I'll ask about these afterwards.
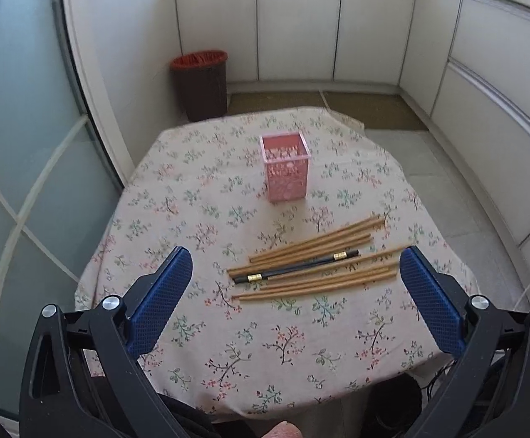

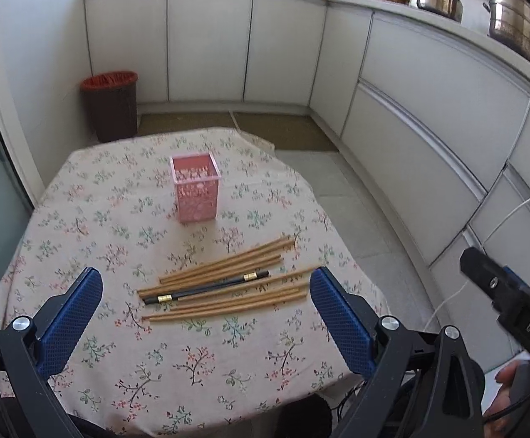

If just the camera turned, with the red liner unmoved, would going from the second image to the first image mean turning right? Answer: no
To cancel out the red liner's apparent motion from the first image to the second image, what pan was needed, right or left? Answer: left
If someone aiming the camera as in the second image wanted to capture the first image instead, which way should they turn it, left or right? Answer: left
